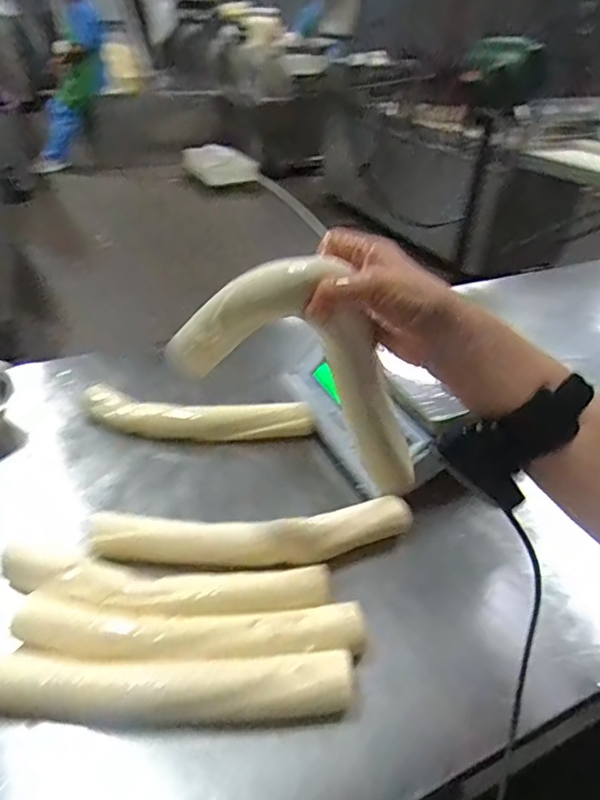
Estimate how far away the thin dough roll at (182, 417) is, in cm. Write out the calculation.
Opposite edges: (84, 408), (315, 429)
Real size ≈ 32.4 cm
Size in the image = √((315 − 84)² + (429 − 408)²) = 232 px
Focal length ≈ 540 px
Distance from the camera = focal length × real size / size in the image = 540 × 32.4 / 232 = 75.4 cm
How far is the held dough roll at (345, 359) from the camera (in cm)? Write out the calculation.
Opposite edges: (172, 337), (413, 485)
Real size ≈ 23.2 cm
Size in the image = √((413 − 172)² + (485 − 337)²) = 283 px
Distance from the camera = focal length × real size / size in the image = 540 × 23.2 / 283 = 44.3 cm
